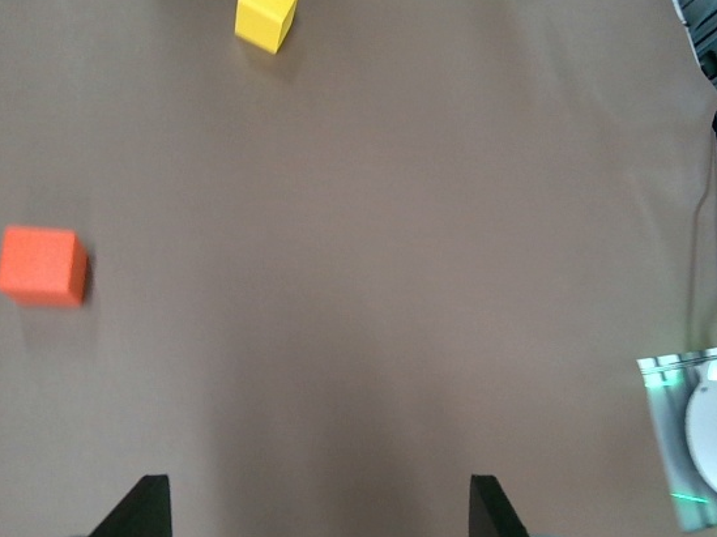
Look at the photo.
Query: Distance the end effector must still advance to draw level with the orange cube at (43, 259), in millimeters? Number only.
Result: 232
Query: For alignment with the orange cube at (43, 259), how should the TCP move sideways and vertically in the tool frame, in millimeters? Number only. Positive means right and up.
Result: [-231, 69]
